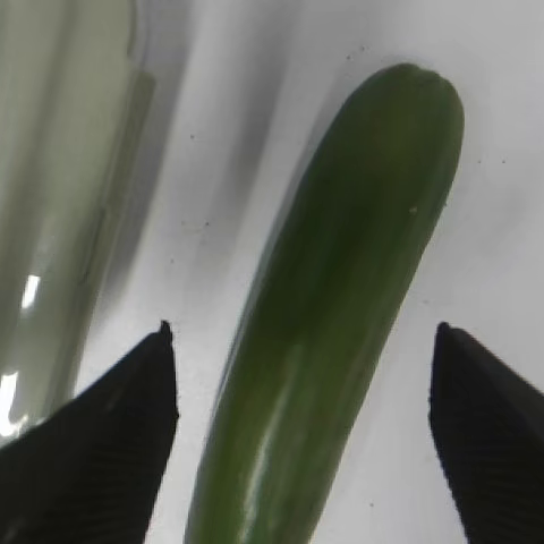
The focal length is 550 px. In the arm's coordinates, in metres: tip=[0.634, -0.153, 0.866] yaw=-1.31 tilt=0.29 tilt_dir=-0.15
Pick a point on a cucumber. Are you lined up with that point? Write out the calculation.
Cucumber: pixel (342, 295)
Where the gripper would land: (292, 332)
Offset right in the image ≈ 0.014 m
Offset up in the image ≈ 0.009 m
Image right, in the arm's axes = (cos(yaw), sin(yaw)) = (cos(-1.31), sin(-1.31)) = (0.258, -0.966)
Image up, in the arm's axes = (-sin(yaw), cos(yaw)) = (0.966, 0.258)
Move = offset right × image right + offset up × image up = 0.014 × (0.258, -0.966) + 0.009 × (0.966, 0.258) = (0.012, -0.011) m
New position = tip + move = (0.634, -0.153) + (0.012, -0.011) = (0.646, -0.164) m
Distance to move = √(0.012² + (-0.011)²) = 0.016 m
Lined up (within 0.02 m)? 0.016 < 0.02, so yes
